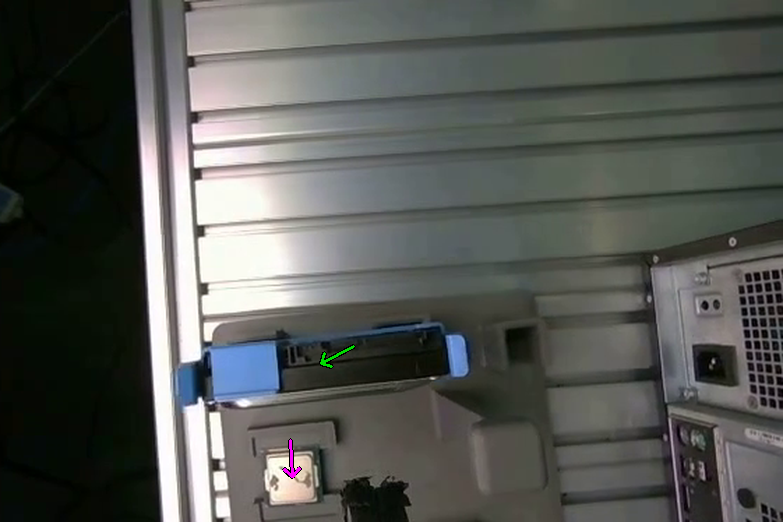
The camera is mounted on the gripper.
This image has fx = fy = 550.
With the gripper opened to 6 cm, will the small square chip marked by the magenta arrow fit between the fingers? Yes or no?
yes
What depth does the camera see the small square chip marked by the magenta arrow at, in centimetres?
34.9 cm
